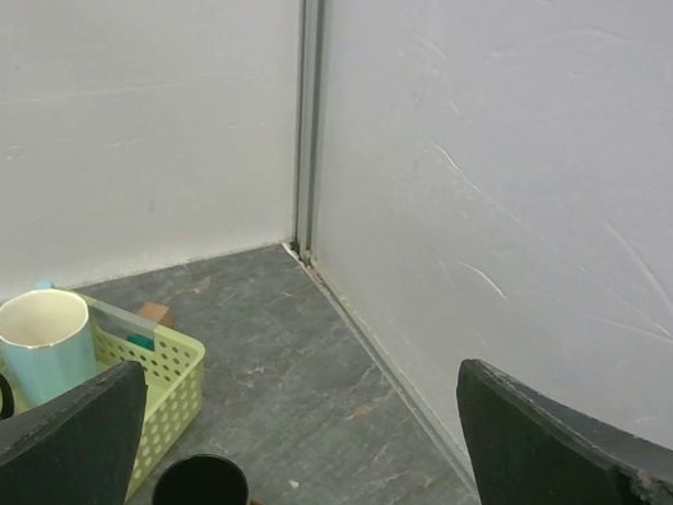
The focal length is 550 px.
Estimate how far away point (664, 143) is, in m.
0.32
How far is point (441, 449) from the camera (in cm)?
55.2
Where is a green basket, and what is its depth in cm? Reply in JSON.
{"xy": [171, 402], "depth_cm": 49.3}
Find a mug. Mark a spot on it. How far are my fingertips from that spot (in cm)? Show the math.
Where the fingertips would meet: at (299, 370), depth ≈ 15.0 cm
Mug: at (43, 332), depth ≈ 51.6 cm
Forward = object depth - fingertip depth = 51.6 - 15.0 = 36.6 cm
Right of the fingertips ≈ -24.5 cm
Down from the fingertips ≈ 0.6 cm
Straight-line distance = √(forward² + right² + down²) = √(36.6² + (-24.5)² + 0.6²) = 44.0 cm
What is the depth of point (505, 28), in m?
0.41
